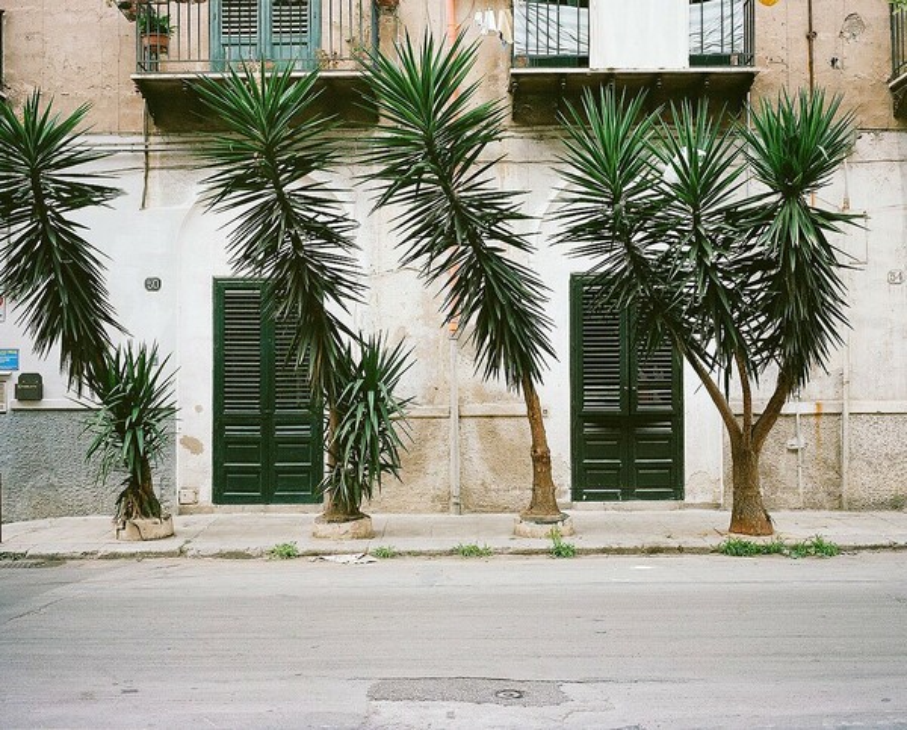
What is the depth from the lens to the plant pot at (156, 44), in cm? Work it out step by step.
Edge pixels: (142, 42), (169, 42)
Actual span across the view ~ 35.5 cm
Span in pixels = 169 - 142 = 27 px
Focal length ~ 1000 px
Distance = focal length * actual span / span in pixels = 1000 * 35.5 / 27 = 1314.8 cm
